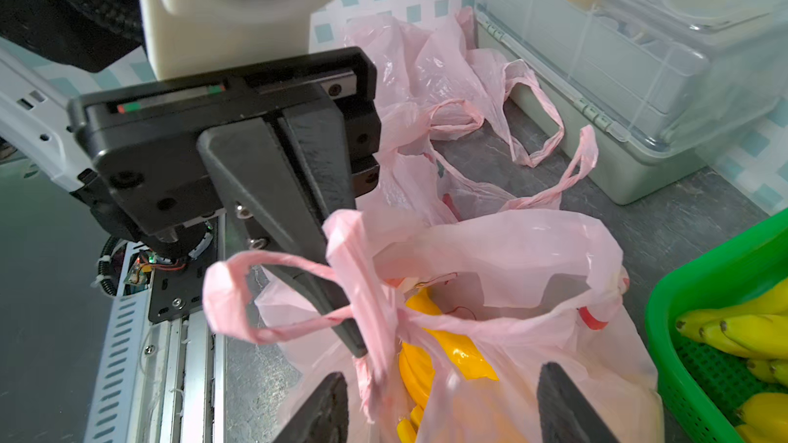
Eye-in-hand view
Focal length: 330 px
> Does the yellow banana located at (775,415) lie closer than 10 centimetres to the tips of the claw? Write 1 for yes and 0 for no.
0
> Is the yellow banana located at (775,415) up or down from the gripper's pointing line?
down
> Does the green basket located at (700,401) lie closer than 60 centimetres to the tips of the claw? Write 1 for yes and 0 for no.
1
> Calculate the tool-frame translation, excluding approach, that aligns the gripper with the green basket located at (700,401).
right 19.3 centimetres and down 13.7 centimetres
